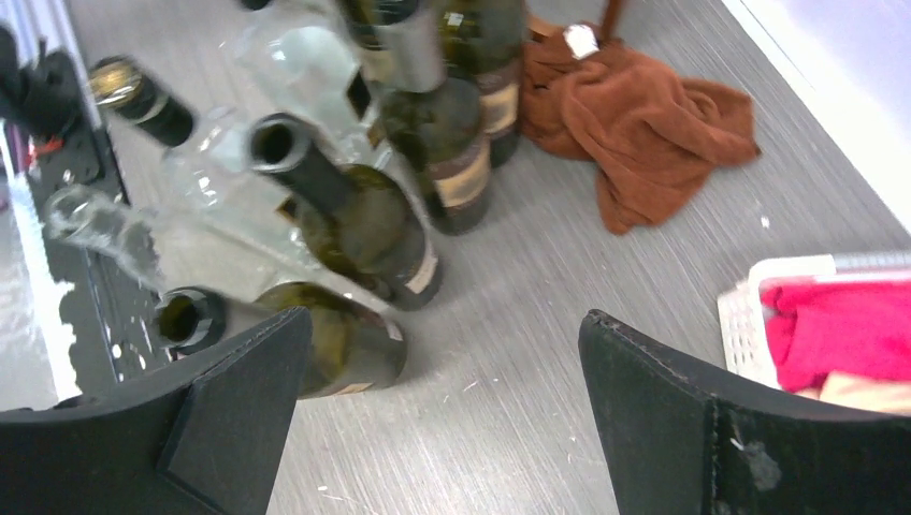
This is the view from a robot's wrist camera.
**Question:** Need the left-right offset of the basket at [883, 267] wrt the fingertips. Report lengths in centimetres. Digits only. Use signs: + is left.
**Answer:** -33.6

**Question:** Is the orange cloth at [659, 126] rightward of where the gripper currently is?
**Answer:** Yes

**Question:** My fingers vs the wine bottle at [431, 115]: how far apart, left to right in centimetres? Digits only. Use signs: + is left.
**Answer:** 0.8

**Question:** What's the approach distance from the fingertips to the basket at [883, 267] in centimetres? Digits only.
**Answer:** 14.0

